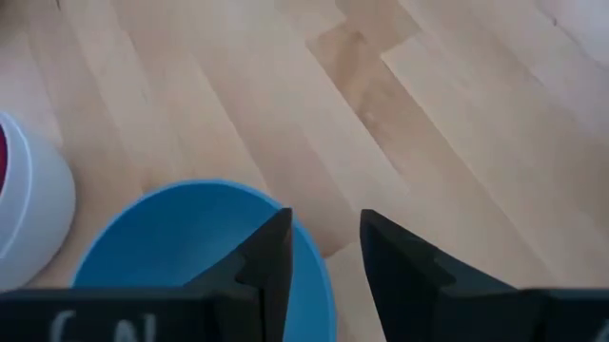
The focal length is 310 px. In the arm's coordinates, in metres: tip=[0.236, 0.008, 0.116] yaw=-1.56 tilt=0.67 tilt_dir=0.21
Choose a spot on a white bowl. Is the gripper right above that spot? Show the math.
White bowl: at (36, 195)
Where the gripper would land: (342, 244)
Offset right in the picture ≈ -0.215 m
Offset up in the picture ≈ 0.031 m
Picture right, in the arm's axes = (cos(yaw), sin(yaw)) = (cos(-1.56), sin(-1.56)) = (0.011, -1.000)
Picture up, in the arm's axes = (-sin(yaw), cos(yaw)) = (1.000, 0.011)
Move = offset right * picture right + offset up * picture up = -0.215 * (0.011, -1.000) + 0.031 * (1.000, 0.011) = (0.029, 0.215) m
Target = tip + move = (0.236, 0.008) + (0.029, 0.215) = (0.265, 0.223) m
Length of the move = sqrt(0.029^2 + 0.215^2) = 0.217 m
Lined up (within 0.02 m)? 0.217 >= 0.02, so no
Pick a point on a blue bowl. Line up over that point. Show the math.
Blue bowl: at (183, 227)
Where the gripper would land: (342, 244)
Offset right in the picture ≈ -0.107 m
Offset up in the picture ≈ 0.009 m
Picture right, in the arm's axes = (cos(yaw), sin(yaw)) = (cos(-1.56), sin(-1.56)) = (0.011, -1.000)
Picture up, in the arm's axes = (-sin(yaw), cos(yaw)) = (1.000, 0.011)
Move = offset right * picture right + offset up * picture up = -0.107 * (0.011, -1.000) + 0.009 * (1.000, 0.011) = (0.008, 0.107) m
Target = tip + move = (0.236, 0.008) + (0.008, 0.107) = (0.244, 0.115) m
Length of the move = sqrt(0.008^2 + 0.107^2) = 0.107 m
Already lined up (within 0.02 m)? 0.107 >= 0.02, so no
